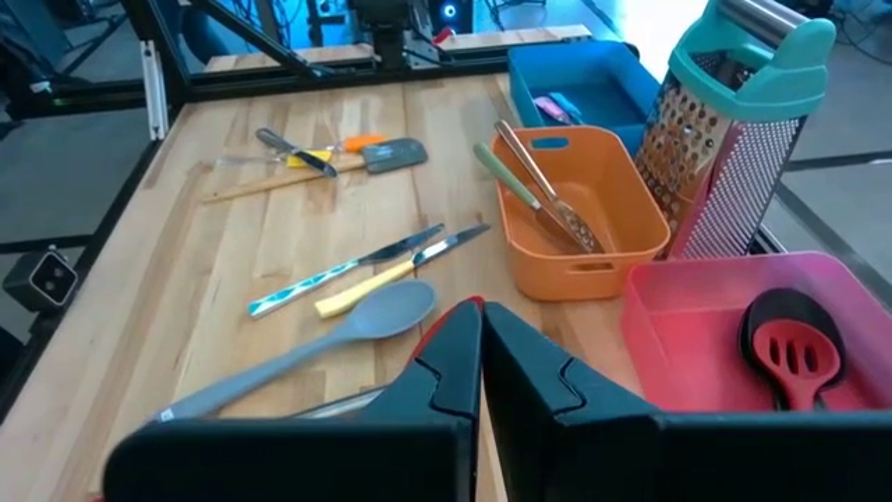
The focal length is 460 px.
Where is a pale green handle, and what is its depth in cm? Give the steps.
Location: (484, 154)
Endpoints: (474, 145), (537, 207)
Size in the image = √((537 − 474)² + (207 − 145)²) = 88 px
Physical size ≈ 10.1 cm
Depth = focal length × physical size ÷ size in the image = 460 × 10.1 ÷ 88 = 52.8 cm
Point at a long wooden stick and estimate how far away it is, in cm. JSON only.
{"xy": [351, 162], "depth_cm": 62.8}
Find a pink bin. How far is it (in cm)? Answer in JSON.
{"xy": [689, 297], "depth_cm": 42.5}
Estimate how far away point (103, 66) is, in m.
2.785
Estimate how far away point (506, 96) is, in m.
0.743
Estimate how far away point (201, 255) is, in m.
0.515
